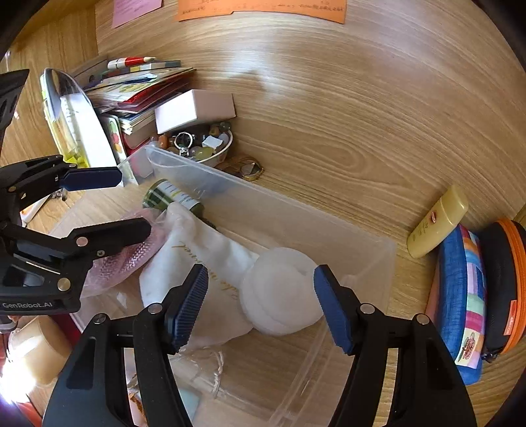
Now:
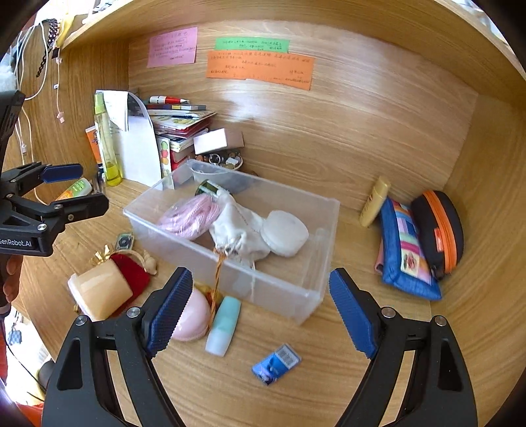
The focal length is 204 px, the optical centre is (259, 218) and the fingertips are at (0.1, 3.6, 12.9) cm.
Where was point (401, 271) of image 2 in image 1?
[455, 364]
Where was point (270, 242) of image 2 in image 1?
[252, 313]
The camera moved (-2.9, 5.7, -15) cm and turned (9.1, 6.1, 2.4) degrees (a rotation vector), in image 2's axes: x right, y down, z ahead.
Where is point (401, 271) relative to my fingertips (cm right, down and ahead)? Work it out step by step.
In image 1: (455, 364)
Lens distortion: too large to triangulate
Depth ≈ 21.9 cm
Right of the camera ≈ 19.2 cm
Down from the camera ≈ 7.2 cm
Offset = (right, down, depth) − fingertips = (19.2, 7.2, 21.9) − (0.1, 3.6, 12.9) = (19.1, 3.6, 9.0) cm
Between the fingers? no
